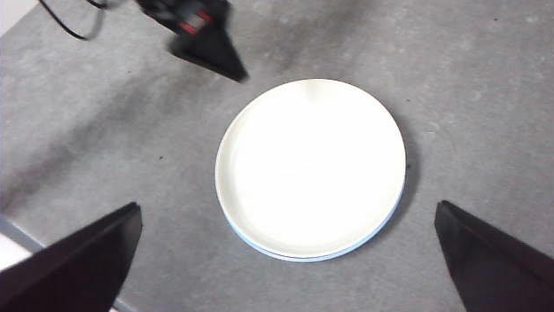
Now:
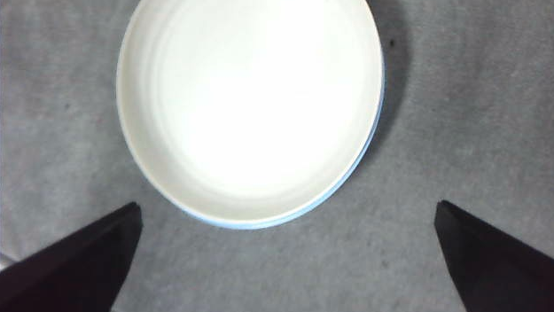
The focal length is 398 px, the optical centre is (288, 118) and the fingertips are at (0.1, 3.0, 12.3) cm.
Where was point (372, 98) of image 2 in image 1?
[395, 186]
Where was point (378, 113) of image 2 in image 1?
[397, 201]
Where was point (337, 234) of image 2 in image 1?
[350, 286]
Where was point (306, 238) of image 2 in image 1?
[326, 285]
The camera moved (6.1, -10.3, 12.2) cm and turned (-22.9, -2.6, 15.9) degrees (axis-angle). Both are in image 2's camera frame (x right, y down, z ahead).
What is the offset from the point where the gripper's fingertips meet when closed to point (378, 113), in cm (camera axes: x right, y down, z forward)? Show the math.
Match in image 1: (397, 201)
Lens distortion: small
Without the rotation = (397, 201) rotated by (22.9, 2.6, -15.9) degrees = (415, 5)
Parallax in y = 5 - 113 = -108 px
Pixels from centre = 5 - 118 = -113 px
Depth = (focal length * move down - pixels from centre * move ahead) / parallax = (398 * (-10.3) - (-113) * 12.2) / (-108) = (-4099.4 - (-1378.6)) / (-108) = -2720.8 / (-108) = 25.2 cm
Right of the camera = (x - centre x) * depth / focal length = (378 - 288) * 25.2 / 398 = 5.7 cm
Down from the camera = (y - centre y) * depth / focal length = (113 - 118) * 25.2 / 398 = -0.3 cm
Offset = (right, down, depth) - fingertips = (5.7, -0.3, 25.2) - (0.1, 3.0, 12.3) = (5.6, -3.3, 12.9) cm
Would closing now pinch that exact spot? no
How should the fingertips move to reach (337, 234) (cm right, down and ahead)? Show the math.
Match in image 1: (350, 286)
Lens distortion: small
Without the rotation = (350, 286) rotated by (22.9, 2.6, -15.9) degrees = (383, 97)
Parallax in y = 97 - 234 = -137 px
Pixels from centre = 97 - 118 = -21 px
Depth = (focal length * move down - pixels from centre * move ahead) / parallax = (398 * (-10.3) - (-21) * 12.2) / (-137) = (-4099.4 - (-256.2)) / (-137) = -3843.2 / (-137) = 28.1 cm
Right of the camera = (x - centre x) * depth / focal length = (337 - 288) * 28.1 / 398 = 3.5 cm
Down from the camera = (y - centre y) * depth / focal length = (234 - 118) * 28.1 / 398 = 8.2 cm
Offset = (right, down, depth) - fingertips = (3.5, 8.2, 28.1) - (0.1, 3.0, 12.3) = (3.4, 5.2, 15.8) cm
Would closing now pinch that exact spot? no
